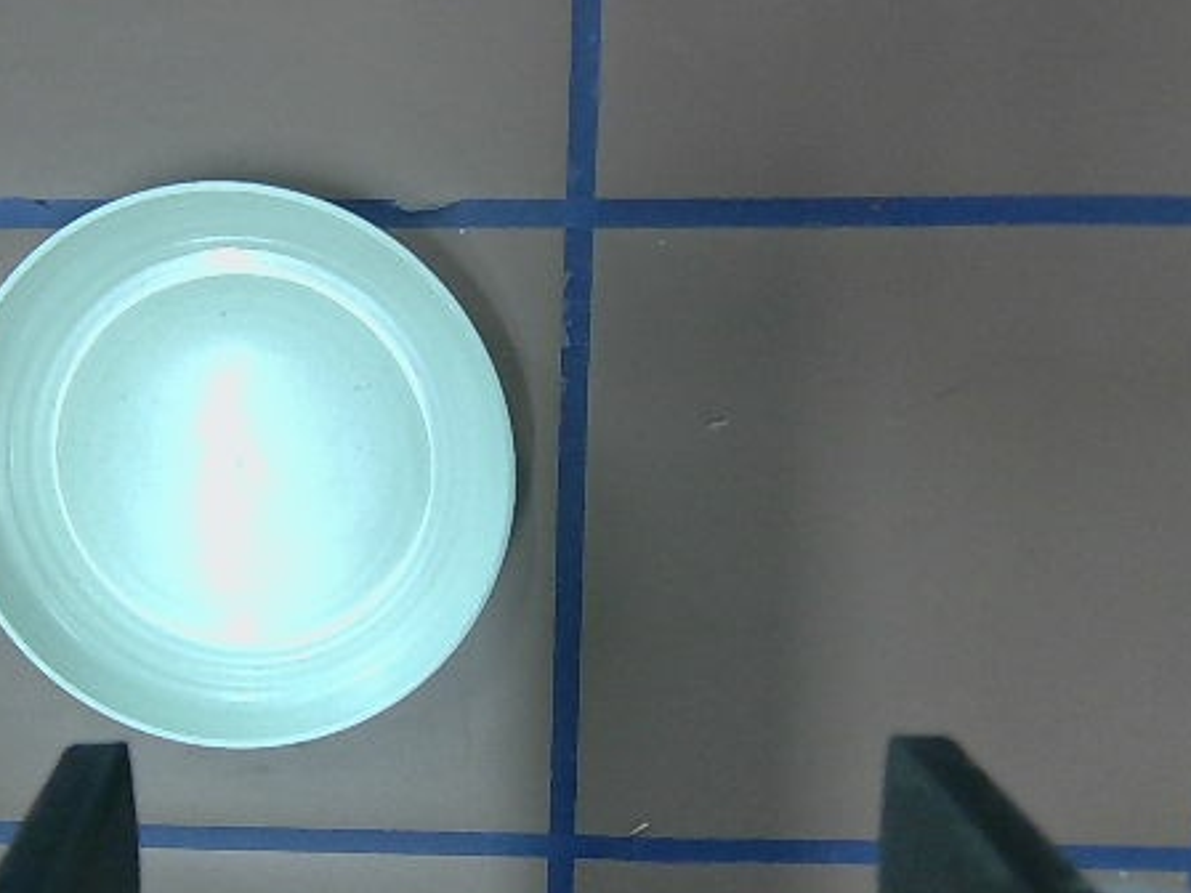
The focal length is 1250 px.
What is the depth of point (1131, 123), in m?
0.408
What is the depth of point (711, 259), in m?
0.424
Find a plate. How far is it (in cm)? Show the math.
Location: (232, 447)
Endpoints: (229, 182), (229, 745)
Size in the image = 745 - 182 = 563 px
Real size ~ 19.6 cm
Depth = focal length * real size / size in the image = 1250 * 19.6 / 563 = 43.5 cm
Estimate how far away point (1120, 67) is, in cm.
40.5
